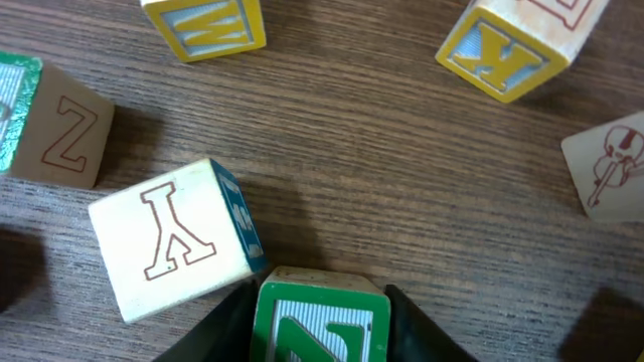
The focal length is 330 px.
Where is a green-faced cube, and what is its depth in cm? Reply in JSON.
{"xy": [323, 315], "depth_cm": 7.2}
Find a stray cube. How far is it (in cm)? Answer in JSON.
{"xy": [173, 224], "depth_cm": 7.5}
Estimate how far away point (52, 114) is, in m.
0.083
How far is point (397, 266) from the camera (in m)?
0.105
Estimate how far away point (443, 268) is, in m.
0.105
